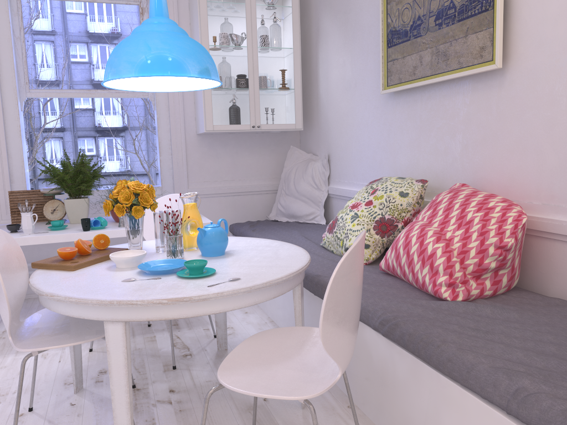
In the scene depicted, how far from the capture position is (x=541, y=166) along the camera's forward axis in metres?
1.99

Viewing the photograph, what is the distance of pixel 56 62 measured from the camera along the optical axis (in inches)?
153

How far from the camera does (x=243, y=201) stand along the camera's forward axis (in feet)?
14.4

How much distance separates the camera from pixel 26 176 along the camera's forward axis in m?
3.84

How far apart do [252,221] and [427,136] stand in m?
1.88

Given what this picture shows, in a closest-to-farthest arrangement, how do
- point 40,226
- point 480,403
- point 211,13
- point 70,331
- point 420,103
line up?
point 480,403, point 70,331, point 420,103, point 40,226, point 211,13

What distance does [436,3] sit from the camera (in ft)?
8.00

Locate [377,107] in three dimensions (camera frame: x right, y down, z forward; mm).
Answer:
(608, -675, 3161)

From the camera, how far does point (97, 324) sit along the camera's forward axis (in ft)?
6.24

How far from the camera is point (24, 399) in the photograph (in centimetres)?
223

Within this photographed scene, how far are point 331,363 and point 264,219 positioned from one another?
2992 mm

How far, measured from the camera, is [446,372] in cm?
146

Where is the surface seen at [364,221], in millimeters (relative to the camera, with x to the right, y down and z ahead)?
(427, 45, 2586)

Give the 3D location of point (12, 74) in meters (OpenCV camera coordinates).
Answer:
(-2.05, -1.04, 3.71)

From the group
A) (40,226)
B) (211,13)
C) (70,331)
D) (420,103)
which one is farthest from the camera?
(211,13)

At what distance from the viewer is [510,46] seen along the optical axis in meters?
2.10

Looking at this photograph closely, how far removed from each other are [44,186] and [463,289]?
646cm

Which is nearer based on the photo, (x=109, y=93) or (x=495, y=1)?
(x=495, y=1)

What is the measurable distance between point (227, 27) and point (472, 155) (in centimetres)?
225

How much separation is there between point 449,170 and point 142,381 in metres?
1.86

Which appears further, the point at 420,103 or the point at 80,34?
the point at 80,34

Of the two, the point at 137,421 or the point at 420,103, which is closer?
the point at 137,421

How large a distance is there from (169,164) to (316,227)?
4.54 feet
